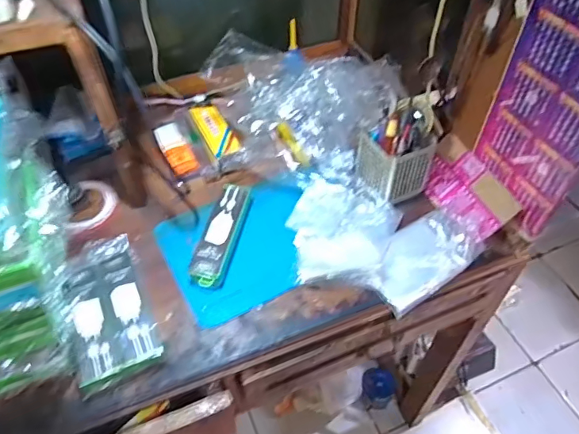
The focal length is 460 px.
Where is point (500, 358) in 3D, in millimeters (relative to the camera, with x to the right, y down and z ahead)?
(621, 418, 1370)

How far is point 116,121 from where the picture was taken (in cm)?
58.5

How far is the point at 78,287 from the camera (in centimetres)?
57.7

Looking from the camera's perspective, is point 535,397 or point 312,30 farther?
point 535,397

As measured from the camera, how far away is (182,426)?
0.539 m

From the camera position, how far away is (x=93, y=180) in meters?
0.719

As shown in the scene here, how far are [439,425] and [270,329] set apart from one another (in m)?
0.854

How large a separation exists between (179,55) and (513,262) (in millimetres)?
716

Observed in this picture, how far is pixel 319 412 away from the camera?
47.12 inches

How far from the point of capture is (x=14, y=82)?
70.8 cm

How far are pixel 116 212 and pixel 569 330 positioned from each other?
140.1cm

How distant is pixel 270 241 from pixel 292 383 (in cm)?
19.7

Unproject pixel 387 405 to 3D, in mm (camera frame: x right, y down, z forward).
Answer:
(258, 498, 1223)

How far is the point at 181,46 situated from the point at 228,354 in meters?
0.637

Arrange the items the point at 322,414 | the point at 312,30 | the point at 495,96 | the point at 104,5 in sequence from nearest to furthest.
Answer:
the point at 104,5
the point at 495,96
the point at 312,30
the point at 322,414

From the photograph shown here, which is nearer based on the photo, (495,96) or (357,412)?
(495,96)

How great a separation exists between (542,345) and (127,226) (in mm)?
1289

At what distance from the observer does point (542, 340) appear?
1.412 metres

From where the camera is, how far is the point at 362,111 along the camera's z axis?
671 millimetres

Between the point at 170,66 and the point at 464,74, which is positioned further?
the point at 170,66

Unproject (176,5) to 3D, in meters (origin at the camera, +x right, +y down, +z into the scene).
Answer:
(-0.244, -0.458, 1.002)

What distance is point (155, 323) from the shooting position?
1.859 feet

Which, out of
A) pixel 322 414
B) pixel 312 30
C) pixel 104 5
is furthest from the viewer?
pixel 322 414
